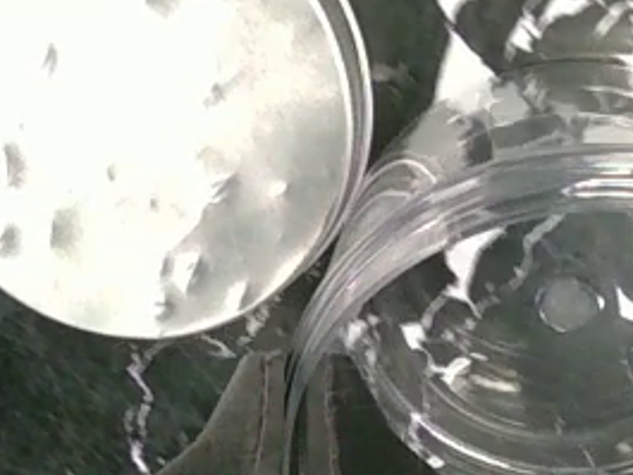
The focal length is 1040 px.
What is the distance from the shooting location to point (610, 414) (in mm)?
195

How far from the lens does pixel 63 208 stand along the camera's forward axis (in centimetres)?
18.9

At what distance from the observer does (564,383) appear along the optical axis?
0.19 m

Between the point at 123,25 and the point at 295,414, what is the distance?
0.270ft

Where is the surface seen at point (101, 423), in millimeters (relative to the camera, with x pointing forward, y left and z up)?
(213, 44, -38)

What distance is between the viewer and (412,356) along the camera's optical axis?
19.2 cm

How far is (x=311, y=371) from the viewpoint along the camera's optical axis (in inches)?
5.36

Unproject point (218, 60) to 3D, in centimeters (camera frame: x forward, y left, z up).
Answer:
(17.6, 1.7, 3.0)

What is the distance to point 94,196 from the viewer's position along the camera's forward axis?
0.19 metres

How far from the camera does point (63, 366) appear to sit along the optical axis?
209 millimetres

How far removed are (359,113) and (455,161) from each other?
2.2 cm

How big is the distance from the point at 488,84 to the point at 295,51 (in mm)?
33

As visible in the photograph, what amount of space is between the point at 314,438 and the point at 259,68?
81 millimetres

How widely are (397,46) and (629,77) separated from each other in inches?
1.51

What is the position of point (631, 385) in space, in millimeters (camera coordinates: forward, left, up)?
(192, -59, -28)

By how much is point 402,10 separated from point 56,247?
0.08 meters

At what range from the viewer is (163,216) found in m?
0.19

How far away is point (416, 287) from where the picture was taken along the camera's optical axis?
189 mm
